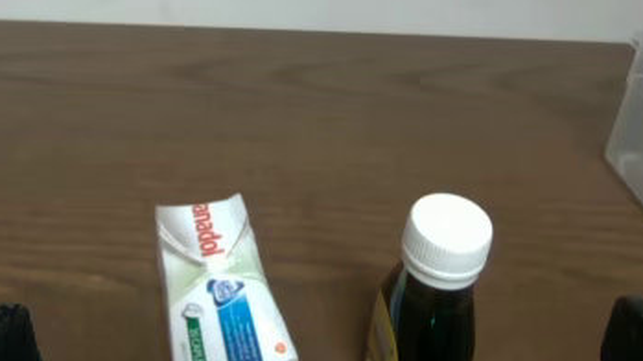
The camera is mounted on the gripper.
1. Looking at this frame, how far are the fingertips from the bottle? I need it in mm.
about 142 millimeters
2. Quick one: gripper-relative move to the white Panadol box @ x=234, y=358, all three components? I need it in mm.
29 millimeters left, 126 millimeters down, 108 millimeters forward
